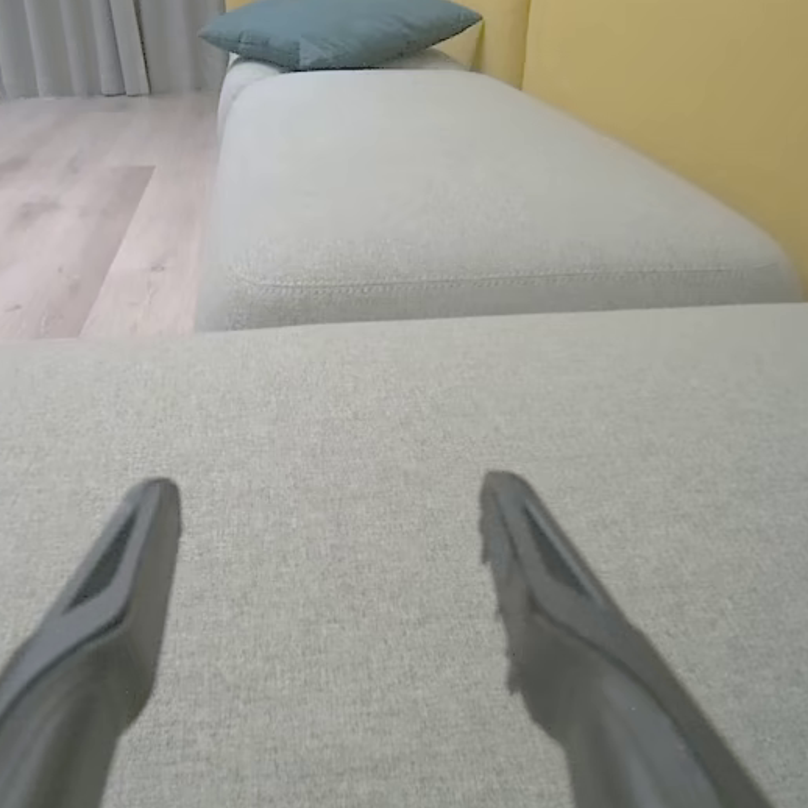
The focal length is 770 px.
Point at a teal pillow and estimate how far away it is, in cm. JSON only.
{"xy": [357, 22], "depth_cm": 160.1}
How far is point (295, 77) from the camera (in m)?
1.448
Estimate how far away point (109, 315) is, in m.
1.401
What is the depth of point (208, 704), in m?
0.242
